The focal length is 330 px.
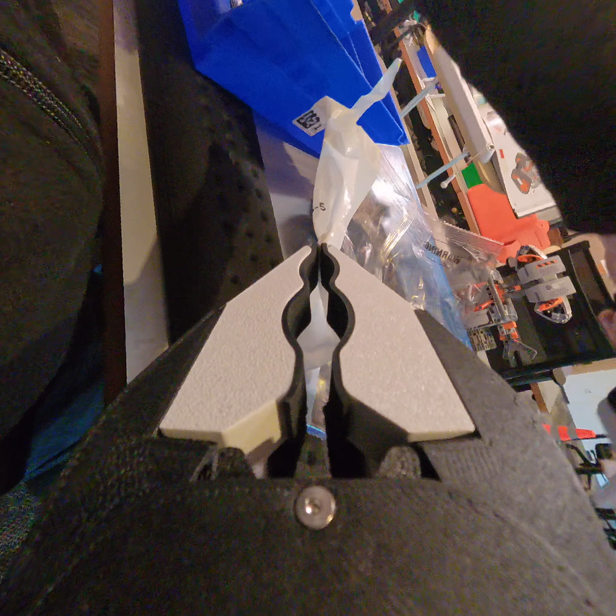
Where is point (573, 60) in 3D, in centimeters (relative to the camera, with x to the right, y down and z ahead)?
(13.4, -12.5, 15.2)

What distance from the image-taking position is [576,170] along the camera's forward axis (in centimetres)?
18.6

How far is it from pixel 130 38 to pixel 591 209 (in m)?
0.357

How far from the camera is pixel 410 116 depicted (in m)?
2.122

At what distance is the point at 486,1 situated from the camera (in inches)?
6.03

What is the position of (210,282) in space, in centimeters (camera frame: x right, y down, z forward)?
(-6.1, -1.7, 21.3)

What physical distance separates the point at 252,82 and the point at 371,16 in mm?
3090

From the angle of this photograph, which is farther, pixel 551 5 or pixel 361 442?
pixel 551 5

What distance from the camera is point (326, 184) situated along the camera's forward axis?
0.491ft

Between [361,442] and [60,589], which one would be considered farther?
[361,442]

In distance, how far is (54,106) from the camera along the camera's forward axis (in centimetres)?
14.3

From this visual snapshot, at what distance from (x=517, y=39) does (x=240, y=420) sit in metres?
0.222

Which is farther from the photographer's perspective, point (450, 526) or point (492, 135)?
point (492, 135)

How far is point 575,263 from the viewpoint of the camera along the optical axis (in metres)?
1.231

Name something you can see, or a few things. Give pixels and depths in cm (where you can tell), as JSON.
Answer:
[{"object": "black perforated board", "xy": [215, 183], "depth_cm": 24.1}, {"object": "clear plastic bag", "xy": [351, 175]}, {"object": "instruction stand", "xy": [480, 136], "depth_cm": 49.5}, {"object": "blue bin", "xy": [279, 55], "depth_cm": 25.1}, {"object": "small orange-and-grey robot model", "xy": [539, 281], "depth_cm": 45.5}]

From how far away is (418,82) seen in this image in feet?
6.480

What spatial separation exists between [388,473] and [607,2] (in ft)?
0.739

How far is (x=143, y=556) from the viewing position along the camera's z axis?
0.158ft
